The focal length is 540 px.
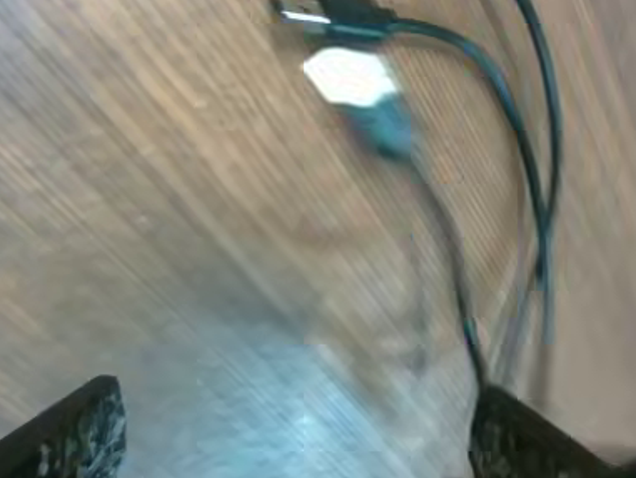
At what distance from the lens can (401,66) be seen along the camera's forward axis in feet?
0.53

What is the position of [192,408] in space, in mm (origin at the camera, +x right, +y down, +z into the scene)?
(-35, 47, 151)

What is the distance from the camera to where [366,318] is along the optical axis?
17.4 cm

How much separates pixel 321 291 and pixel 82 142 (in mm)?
78

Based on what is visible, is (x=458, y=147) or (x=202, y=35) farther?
(x=458, y=147)

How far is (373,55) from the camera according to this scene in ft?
0.51

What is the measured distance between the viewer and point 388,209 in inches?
6.65

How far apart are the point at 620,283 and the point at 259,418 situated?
16.9 cm

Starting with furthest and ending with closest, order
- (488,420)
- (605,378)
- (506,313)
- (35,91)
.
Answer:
1. (605,378)
2. (506,313)
3. (35,91)
4. (488,420)

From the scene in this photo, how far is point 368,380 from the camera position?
7.06 inches

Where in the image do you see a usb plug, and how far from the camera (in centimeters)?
(331, 9), 14.5 centimeters

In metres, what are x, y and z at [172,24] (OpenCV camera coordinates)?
(-0.035, -0.051, 0.127)

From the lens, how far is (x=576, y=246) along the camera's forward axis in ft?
0.71

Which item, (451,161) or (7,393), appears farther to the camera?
(451,161)

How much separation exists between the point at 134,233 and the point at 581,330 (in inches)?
7.39

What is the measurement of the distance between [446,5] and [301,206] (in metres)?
0.08

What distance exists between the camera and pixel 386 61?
0.16 metres

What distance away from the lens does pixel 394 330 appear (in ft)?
0.59
